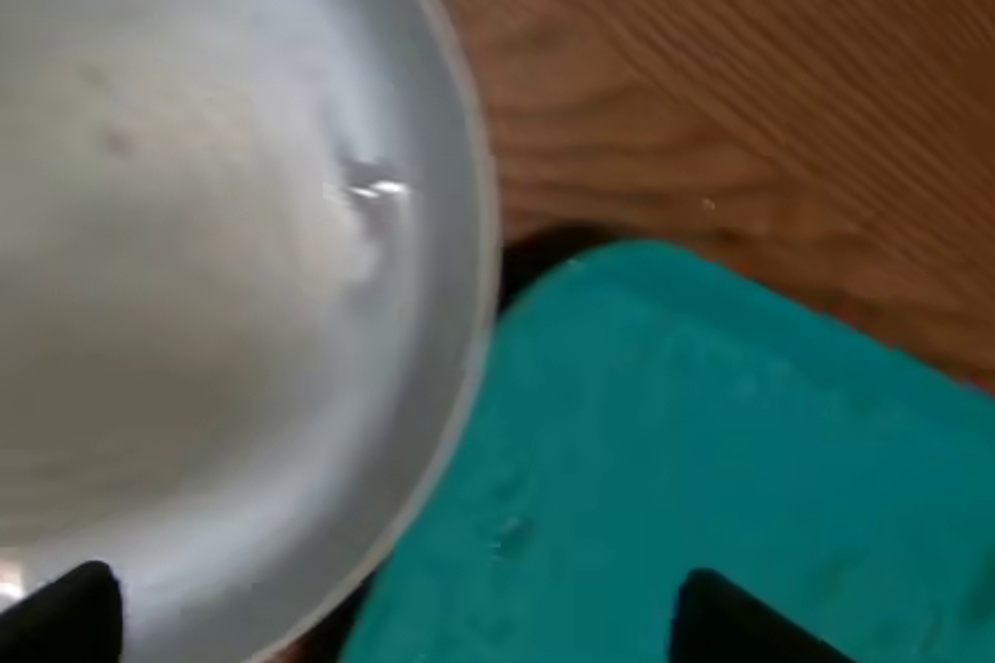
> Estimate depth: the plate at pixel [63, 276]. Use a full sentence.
Relative to the camera, the plate at pixel [63, 276] sits at a depth of 0.144 meters.
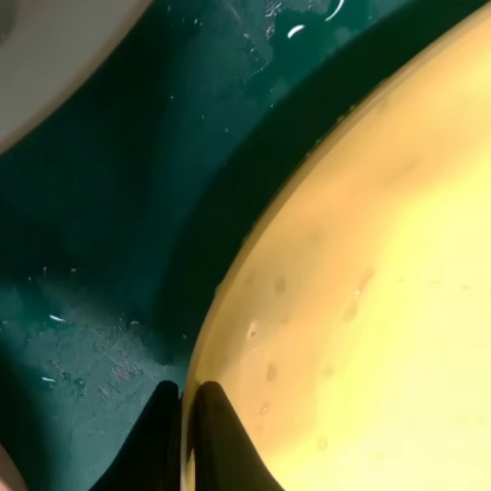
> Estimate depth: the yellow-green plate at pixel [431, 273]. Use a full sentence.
Relative to the camera, the yellow-green plate at pixel [431, 273] sits at a depth of 0.101 meters.
